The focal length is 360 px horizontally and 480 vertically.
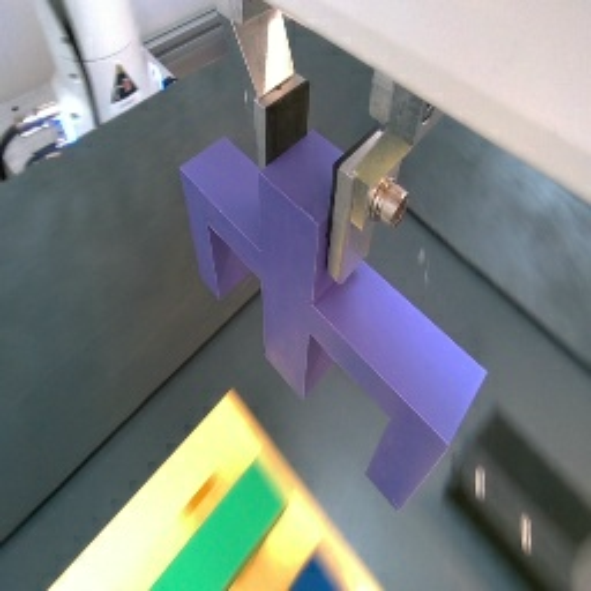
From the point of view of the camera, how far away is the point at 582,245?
0.470 metres

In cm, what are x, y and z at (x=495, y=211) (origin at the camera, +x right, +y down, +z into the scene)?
(29.5, -9.3, 51.3)

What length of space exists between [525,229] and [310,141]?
47.1cm

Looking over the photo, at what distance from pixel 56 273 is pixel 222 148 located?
23.4cm

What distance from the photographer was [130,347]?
384 mm

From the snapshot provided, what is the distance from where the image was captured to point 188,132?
0.405 m

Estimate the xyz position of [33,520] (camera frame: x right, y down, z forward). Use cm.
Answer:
(-24.7, 16.2, 34.6)

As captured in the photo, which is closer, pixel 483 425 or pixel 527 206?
pixel 483 425

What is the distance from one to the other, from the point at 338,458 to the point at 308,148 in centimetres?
29.9

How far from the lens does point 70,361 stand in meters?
0.353

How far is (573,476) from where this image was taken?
389mm

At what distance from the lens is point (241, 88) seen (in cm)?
43.8

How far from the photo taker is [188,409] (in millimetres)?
403

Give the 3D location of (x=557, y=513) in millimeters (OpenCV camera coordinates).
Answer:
(267, 161, 356)

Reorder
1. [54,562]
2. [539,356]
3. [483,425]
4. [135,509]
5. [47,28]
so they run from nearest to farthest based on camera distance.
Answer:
[135,509], [54,562], [483,425], [47,28], [539,356]

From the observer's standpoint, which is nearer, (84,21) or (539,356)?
(84,21)

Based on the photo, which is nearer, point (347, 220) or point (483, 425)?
point (347, 220)

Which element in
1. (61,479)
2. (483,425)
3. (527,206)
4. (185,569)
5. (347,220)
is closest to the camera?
(347,220)

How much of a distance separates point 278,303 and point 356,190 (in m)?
0.076

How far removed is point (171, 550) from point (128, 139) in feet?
0.970

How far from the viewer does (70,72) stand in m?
0.442

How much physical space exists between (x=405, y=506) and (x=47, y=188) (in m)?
0.419

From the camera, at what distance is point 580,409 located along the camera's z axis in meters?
0.425
